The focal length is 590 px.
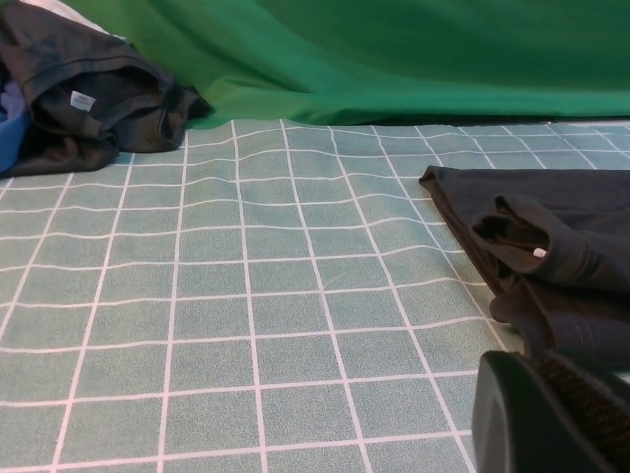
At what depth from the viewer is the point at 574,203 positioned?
1.558 ft

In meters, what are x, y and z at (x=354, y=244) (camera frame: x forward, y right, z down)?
(0.428, 0.029, 0.006)

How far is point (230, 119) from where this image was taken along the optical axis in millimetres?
598

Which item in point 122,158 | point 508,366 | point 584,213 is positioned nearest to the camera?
point 508,366

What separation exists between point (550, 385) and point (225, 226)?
1.175ft

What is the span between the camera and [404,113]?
2.008 feet

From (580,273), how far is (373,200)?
0.618ft

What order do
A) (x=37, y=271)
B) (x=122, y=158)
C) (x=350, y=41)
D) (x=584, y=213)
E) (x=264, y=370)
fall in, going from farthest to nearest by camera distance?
(x=350, y=41), (x=122, y=158), (x=584, y=213), (x=37, y=271), (x=264, y=370)

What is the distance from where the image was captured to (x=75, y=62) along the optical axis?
522 millimetres

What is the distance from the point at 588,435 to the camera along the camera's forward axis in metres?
0.091

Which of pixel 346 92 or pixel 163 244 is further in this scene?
pixel 346 92

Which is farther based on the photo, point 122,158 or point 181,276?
point 122,158

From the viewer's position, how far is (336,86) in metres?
0.615

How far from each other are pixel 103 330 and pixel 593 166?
0.449 m

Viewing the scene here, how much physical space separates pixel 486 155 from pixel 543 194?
0.086 metres

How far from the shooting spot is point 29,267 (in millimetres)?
389

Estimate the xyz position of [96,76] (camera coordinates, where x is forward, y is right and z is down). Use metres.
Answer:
(0.534, -0.197, -0.144)

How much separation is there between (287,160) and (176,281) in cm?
19.0

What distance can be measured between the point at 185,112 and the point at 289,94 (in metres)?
0.108

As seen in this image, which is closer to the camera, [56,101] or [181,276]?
[181,276]

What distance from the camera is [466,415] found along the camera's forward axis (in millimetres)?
301

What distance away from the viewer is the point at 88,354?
32.4 centimetres

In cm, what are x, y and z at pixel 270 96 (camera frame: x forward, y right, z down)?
(60.7, -4.5, -14.3)
